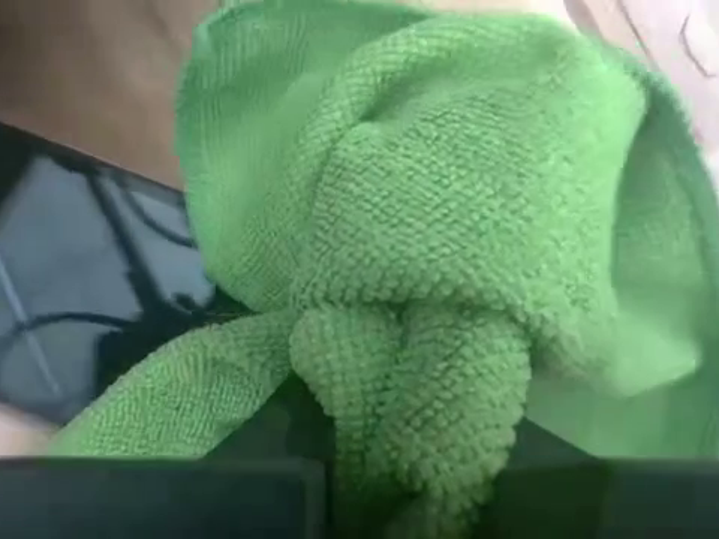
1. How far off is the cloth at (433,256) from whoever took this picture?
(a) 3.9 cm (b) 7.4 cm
(b) 7.4 cm
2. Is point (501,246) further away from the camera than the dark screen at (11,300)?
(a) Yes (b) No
(b) No
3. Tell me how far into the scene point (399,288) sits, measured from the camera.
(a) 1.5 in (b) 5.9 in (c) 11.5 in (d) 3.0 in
(d) 3.0 in
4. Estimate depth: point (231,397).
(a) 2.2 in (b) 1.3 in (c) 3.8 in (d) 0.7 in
(c) 3.8 in
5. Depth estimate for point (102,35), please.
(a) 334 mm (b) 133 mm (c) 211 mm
(b) 133 mm
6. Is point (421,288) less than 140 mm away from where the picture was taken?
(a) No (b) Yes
(b) Yes
